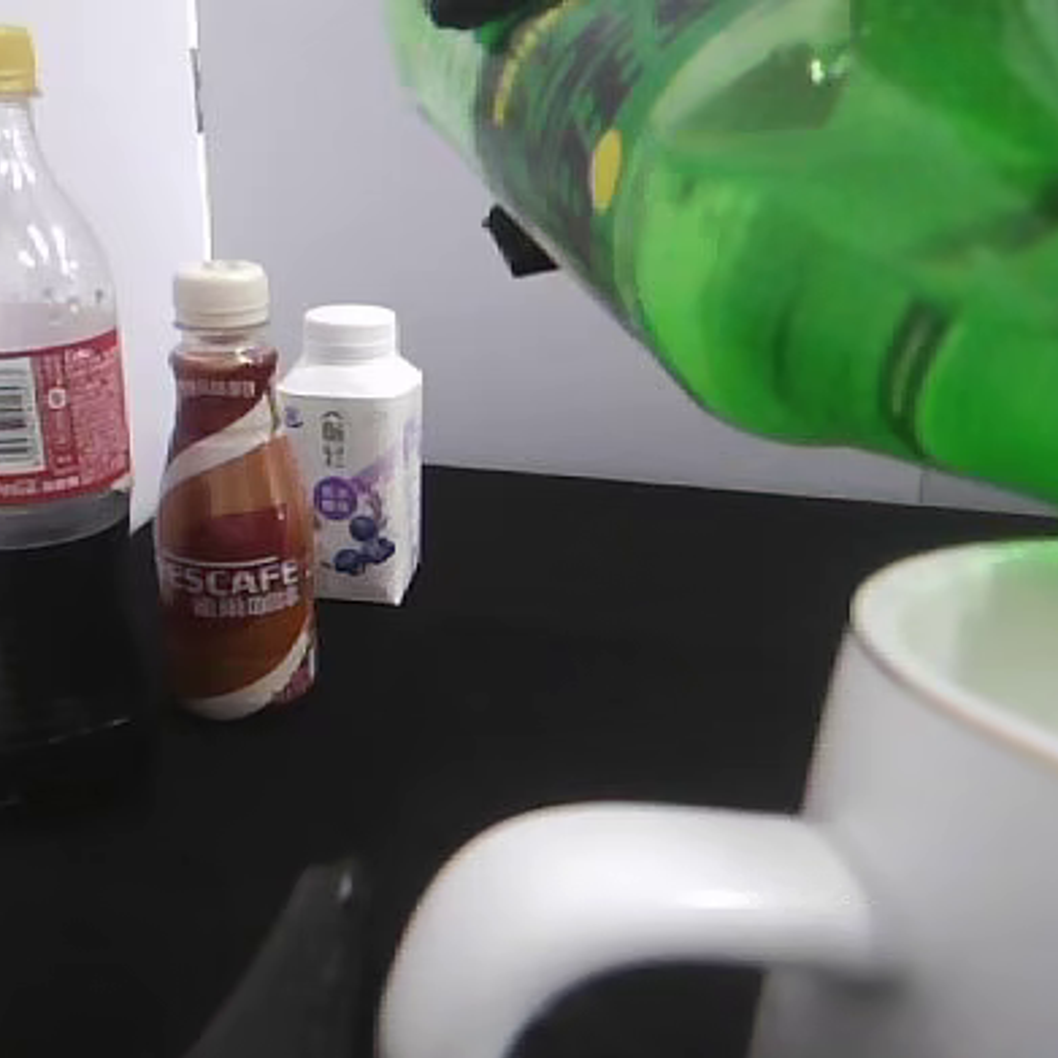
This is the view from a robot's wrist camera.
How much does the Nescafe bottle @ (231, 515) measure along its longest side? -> 0.147 m
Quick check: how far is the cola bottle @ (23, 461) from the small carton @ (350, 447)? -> 0.182 m
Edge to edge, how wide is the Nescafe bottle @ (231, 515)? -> 0.047 m
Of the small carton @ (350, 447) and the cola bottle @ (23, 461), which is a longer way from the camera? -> The small carton
